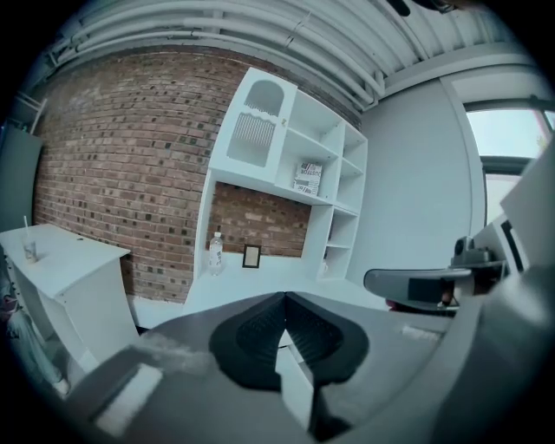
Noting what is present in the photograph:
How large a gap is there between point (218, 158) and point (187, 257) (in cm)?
66.2

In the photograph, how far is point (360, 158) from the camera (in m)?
0.880

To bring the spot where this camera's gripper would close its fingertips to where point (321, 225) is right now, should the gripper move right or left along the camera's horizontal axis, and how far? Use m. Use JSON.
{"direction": "right", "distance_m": 0.262}

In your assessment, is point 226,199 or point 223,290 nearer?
point 223,290

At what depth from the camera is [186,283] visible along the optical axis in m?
0.749

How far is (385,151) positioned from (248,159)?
1.266m

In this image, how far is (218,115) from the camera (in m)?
0.690

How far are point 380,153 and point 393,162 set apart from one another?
0.619 feet

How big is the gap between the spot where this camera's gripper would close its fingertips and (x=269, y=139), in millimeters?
636

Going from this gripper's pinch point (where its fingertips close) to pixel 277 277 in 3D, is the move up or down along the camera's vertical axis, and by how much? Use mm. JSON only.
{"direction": "down", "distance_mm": 271}

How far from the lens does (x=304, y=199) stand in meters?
0.811

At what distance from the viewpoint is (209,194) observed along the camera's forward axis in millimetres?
579

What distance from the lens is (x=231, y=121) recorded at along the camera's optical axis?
0.471 metres

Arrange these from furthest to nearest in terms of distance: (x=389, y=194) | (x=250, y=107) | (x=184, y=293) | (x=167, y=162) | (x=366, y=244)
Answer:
(x=366, y=244) > (x=389, y=194) > (x=184, y=293) > (x=167, y=162) > (x=250, y=107)

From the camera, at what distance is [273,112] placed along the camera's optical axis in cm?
53.5

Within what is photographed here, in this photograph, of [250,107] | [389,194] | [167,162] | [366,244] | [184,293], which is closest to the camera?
[250,107]

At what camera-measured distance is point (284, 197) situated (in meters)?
0.872

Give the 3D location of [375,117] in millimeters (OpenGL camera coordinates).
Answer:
(1051, 1170, -999)

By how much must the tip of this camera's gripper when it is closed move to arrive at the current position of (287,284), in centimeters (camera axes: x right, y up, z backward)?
(3.3, -28.4, -57.3)

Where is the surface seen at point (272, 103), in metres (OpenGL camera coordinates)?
(-0.037, 0.613, -0.526)

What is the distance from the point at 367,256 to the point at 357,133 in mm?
1026

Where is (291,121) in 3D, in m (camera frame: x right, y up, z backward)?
(0.086, 0.743, -0.807)

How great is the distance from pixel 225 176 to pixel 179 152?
433mm

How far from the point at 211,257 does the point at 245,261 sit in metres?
0.253

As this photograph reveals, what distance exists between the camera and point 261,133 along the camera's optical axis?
536mm

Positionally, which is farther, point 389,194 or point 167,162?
point 389,194
